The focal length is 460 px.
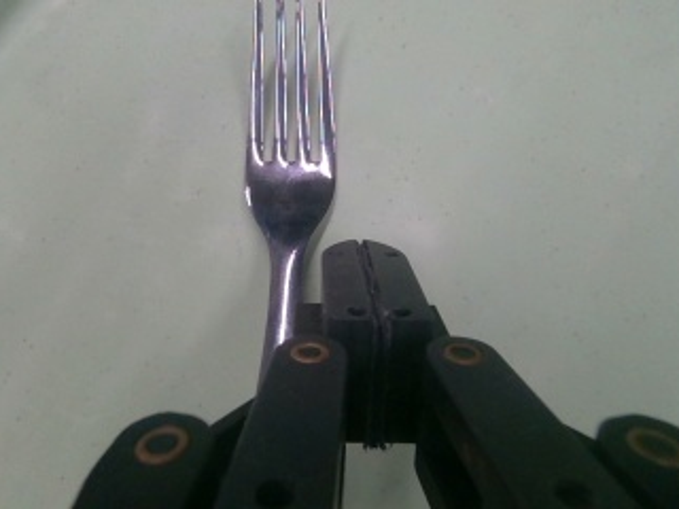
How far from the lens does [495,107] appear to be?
135 millimetres

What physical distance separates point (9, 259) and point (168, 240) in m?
0.04

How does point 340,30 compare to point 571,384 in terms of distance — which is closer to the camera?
point 571,384

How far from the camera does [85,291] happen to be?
0.378 feet

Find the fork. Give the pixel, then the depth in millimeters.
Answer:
(287, 191), 124 millimeters

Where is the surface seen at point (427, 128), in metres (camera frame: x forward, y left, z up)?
(0.132, -0.025, 0.036)

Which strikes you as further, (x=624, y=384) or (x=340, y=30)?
(x=340, y=30)

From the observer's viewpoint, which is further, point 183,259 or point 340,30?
point 340,30

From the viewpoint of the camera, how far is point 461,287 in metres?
0.12

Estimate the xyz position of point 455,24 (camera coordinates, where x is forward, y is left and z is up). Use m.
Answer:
(0.142, -0.035, 0.070)

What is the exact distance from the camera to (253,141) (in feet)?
0.42

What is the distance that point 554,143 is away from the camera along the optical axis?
0.13m

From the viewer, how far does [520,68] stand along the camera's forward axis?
13.9cm

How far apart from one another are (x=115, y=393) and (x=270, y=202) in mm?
62

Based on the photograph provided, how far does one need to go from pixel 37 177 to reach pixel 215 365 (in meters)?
0.07

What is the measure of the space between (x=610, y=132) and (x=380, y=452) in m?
0.11

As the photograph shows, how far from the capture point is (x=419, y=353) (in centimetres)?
7.6

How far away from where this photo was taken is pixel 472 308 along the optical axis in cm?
11.9
